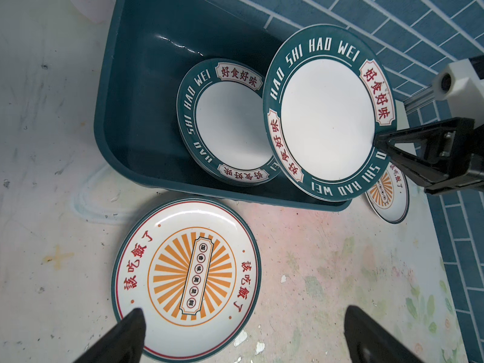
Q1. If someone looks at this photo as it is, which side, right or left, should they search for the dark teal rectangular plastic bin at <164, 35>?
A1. left

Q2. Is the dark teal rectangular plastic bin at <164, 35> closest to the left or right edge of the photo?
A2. left

